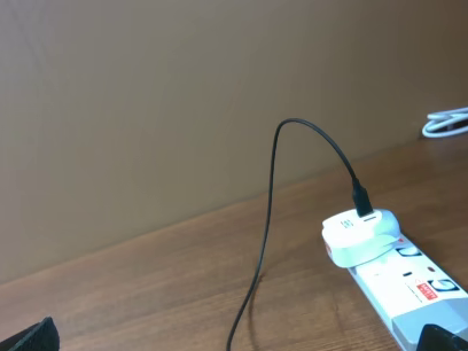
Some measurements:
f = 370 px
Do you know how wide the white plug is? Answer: about 0.068m
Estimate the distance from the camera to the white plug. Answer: about 0.339m
